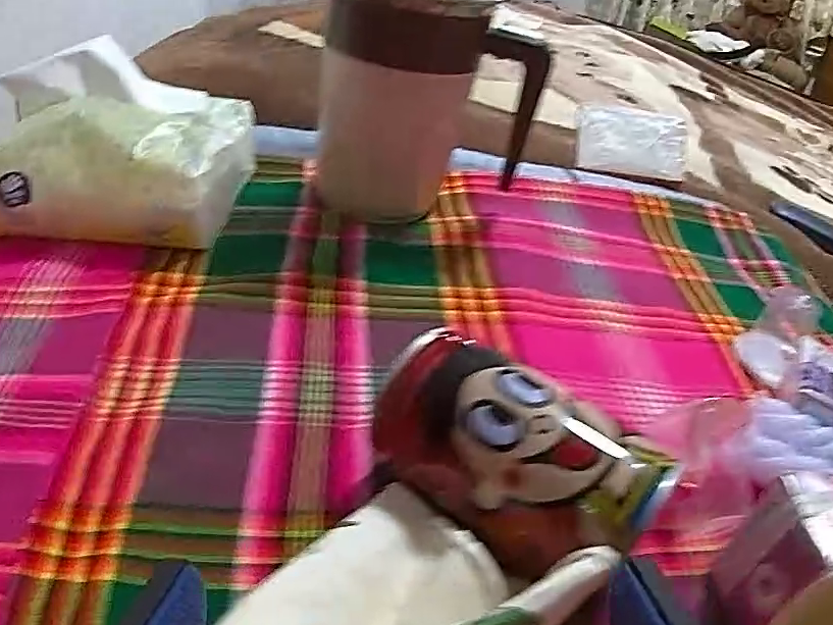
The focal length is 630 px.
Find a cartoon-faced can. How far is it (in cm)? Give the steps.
Location: (523, 463)
Edges: (388, 377), (631, 544)
Size in pixels = √((631 - 388)² + (544 - 377)²) = 295 px
Physical size ≈ 8.2 cm
Distance = focal length × physical size / size in pixels = 630 × 8.2 / 295 = 17.5 cm
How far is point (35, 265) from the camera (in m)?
0.263
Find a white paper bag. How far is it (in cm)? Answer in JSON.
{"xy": [393, 624], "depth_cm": 14.3}
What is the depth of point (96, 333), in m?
0.236
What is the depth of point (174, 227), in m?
0.275
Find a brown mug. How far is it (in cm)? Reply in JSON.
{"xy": [410, 35], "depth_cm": 25.5}
